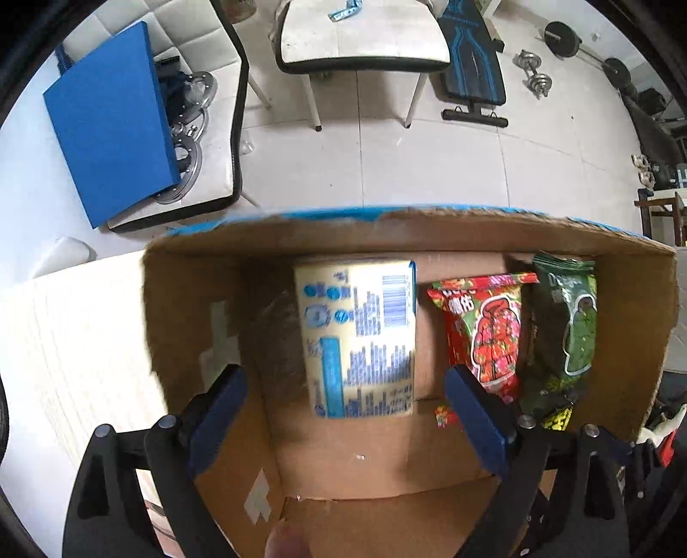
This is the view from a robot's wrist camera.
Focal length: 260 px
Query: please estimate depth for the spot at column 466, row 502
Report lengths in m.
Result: 0.169
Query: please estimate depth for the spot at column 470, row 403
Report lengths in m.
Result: 0.081
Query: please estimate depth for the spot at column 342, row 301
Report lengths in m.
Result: 0.138
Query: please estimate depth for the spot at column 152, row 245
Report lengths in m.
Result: 0.082
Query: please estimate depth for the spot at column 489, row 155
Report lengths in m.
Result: 0.802
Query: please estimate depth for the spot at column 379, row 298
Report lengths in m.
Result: 0.138
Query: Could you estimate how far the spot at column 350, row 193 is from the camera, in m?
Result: 0.821
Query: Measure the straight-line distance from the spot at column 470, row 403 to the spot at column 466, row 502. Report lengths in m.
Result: 0.193
